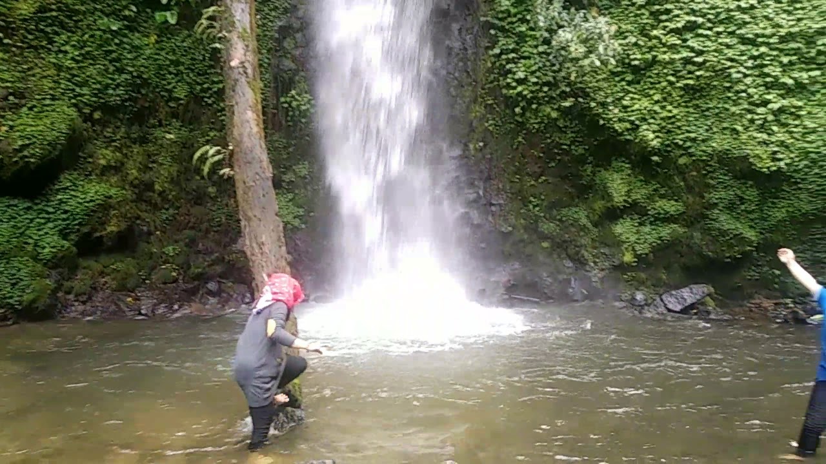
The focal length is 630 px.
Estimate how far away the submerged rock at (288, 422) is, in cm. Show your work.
Edge pixels: (271, 429), (304, 412)
Physical span ≈ 30.9 cm
Apparent span = √((304 − 271)² + (429 − 412)²) = 37 px
Depth = focal length × physical span ÷ apparent span = 630 × 30.9 ÷ 37 = 526.1 cm
